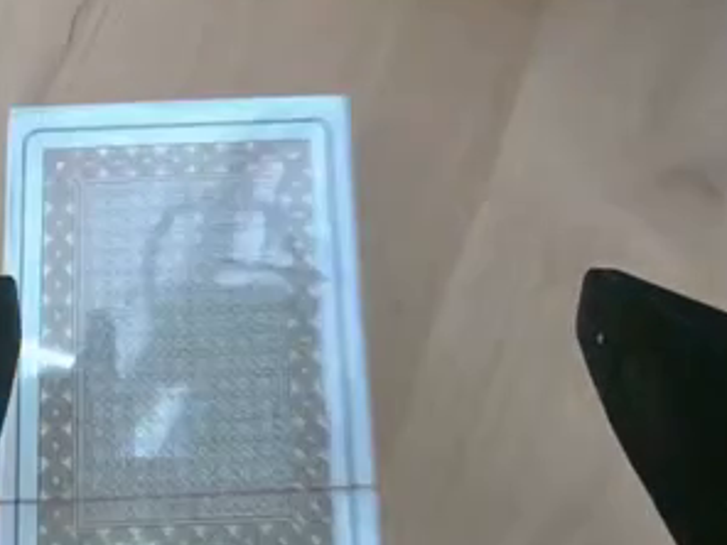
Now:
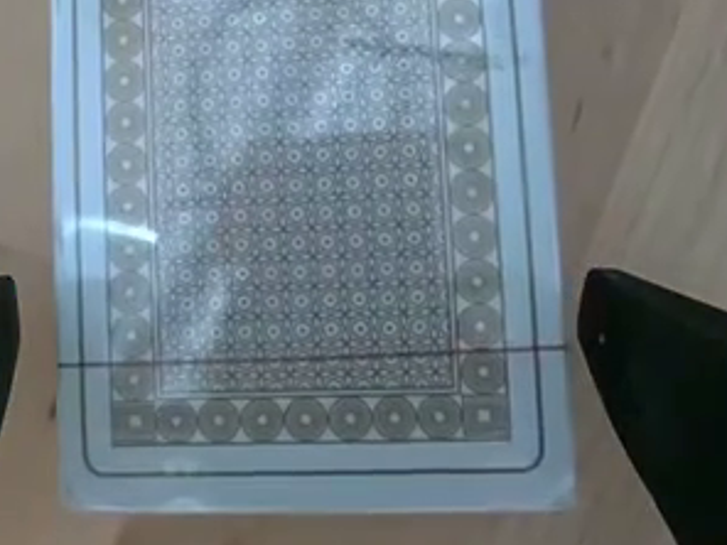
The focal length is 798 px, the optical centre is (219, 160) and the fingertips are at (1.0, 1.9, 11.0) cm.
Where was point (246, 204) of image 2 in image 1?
[144, 379]
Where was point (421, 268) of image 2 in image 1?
[270, 427]
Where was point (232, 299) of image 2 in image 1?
[131, 450]
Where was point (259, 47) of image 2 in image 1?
[157, 262]
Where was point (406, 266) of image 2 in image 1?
[258, 425]
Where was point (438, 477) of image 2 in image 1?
out of view
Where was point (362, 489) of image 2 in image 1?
out of view
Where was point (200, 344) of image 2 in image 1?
[106, 486]
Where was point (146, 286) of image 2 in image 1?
[68, 440]
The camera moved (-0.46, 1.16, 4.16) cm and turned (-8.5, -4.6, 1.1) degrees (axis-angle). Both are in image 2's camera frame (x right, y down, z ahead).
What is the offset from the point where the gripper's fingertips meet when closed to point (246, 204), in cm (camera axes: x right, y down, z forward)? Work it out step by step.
Match in image 1: (144, 379)
Lens distortion: small
With the camera's turn undone = (144, 379) rotated by (8.5, 4.6, -1.1) degrees = (213, 256)
Parallax in y = 256 - 204 = 52 px
Pixels from centre = 256 - 160 = 96 px
Depth = (focal length * move down - pixels from centre * move ahead) / parallax = (798 * 1.16 - 96 * 4.16) / 52 = (925.68 - 399.36) / 52 = 526.32 / 52 = 10.1 cm
Right of the camera = (x - centre x) * depth / focal length = (246 - 219) * 10.1 / 798 = 0.3 cm
Down from the camera = (y - centre y) * depth / focal length = (204 - 160) * 10.1 / 798 = 0.6 cm
Offset = (right, down, depth) - fingertips = (0.3, 0.6, 10.1) - (1.0, 1.9, 11.0) = (-0.7, -1.3, -0.9) cm
Would closing now pinch that exact spot? maybe
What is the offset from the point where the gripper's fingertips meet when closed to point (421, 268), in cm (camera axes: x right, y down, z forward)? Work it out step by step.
Match in image 1: (270, 427)
Lens distortion: small
With the camera's turn undone = (270, 427) rotated by (8.5, 4.6, -1.1) degrees = (336, 301)
Parallax in x = 336 - 421 = -85 px
Pixels from centre = 336 - 219 = 117 px
Depth = (focal length * move right - pixels from centre * move ahead) / parallax = (798 * (-0.46) - 117 * 4.16) / (-85) = (-367.08 - 486.72) / (-85) = -853.8 / (-85) = 10.0 cm
Right of the camera = (x - centre x) * depth / focal length = (421 - 219) * 10.0 / 798 = 2.5 cm
Down from the camera = (y - centre y) * depth / focal length = (268 - 160) * 10.0 / 798 = 1.4 cm
Offset = (right, down, depth) - fingertips = (2.5, 1.4, 10.0) - (1.0, 1.9, 11.0) = (1.5, -0.5, -1.0) cm
Would closing now pinch that exact spot? yes
